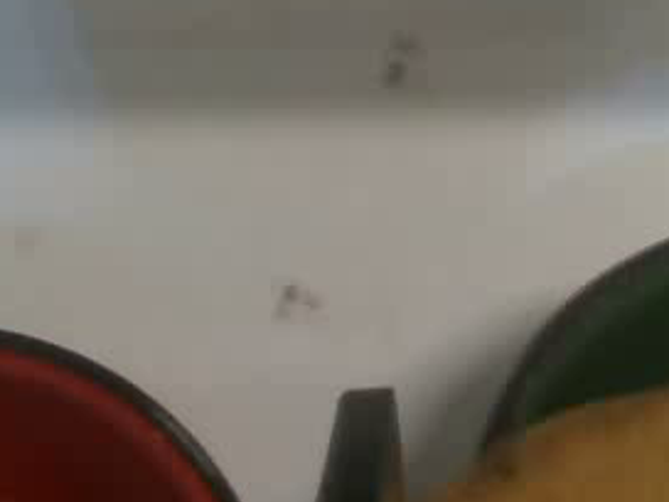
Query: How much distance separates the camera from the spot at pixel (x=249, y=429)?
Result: roughly 15.2 in
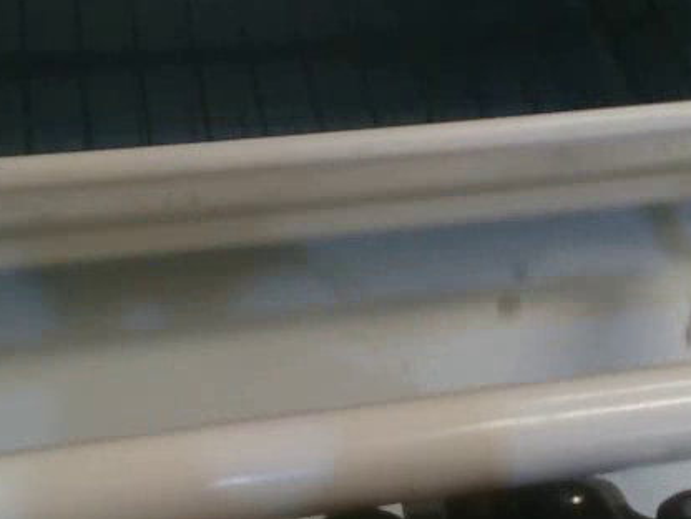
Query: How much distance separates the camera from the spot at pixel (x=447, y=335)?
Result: roughly 16.5 in
